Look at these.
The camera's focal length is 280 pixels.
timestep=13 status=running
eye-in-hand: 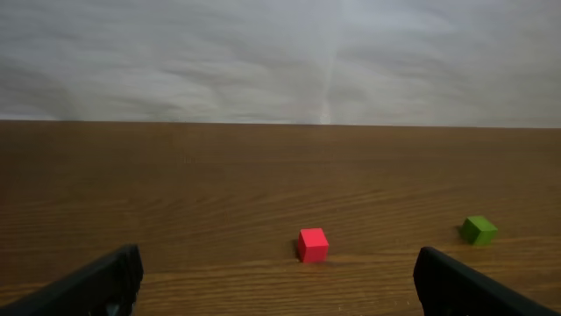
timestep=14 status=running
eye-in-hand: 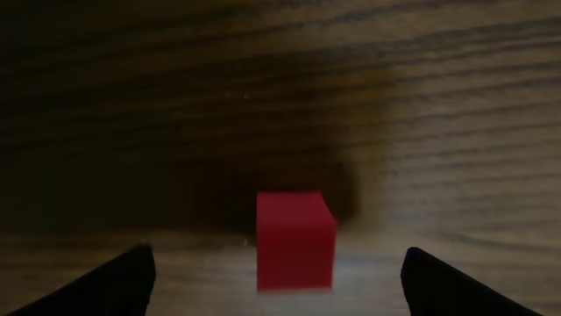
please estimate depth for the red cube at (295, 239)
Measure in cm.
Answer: 9.2 cm
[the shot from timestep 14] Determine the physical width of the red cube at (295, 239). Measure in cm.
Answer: 2.5 cm
